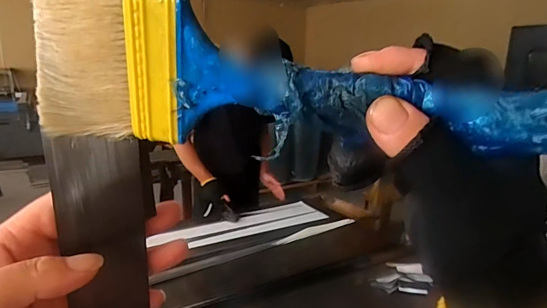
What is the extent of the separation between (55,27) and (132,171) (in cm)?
8.0

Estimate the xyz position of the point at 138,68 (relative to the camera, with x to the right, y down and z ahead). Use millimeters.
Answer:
(-65, -41, 197)

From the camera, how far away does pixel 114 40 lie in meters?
0.193

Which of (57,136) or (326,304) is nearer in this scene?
(57,136)

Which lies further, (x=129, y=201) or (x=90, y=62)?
(x=129, y=201)

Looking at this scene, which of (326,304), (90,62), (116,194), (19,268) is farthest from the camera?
(326,304)

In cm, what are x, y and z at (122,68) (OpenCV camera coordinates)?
(-7.3, -4.1, 19.9)

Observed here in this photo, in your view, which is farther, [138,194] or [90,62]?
[138,194]

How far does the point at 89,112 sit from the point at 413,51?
160 mm

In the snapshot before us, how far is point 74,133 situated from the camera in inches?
8.48

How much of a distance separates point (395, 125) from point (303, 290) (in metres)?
1.105

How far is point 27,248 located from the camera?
0.666ft

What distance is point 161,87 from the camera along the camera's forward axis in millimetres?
200

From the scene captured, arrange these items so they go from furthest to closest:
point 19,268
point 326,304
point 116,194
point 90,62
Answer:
point 326,304
point 116,194
point 90,62
point 19,268

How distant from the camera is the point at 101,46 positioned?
0.635 feet

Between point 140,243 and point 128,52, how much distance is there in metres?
0.106

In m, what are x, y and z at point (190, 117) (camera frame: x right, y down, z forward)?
(-0.042, -0.018, 0.206)

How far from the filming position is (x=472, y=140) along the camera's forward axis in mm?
178

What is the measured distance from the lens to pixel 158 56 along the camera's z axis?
19.3cm

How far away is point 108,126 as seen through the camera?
8.43 inches

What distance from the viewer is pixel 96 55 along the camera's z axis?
196 mm

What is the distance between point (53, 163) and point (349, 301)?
0.971 m

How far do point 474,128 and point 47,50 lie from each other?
20.2 centimetres
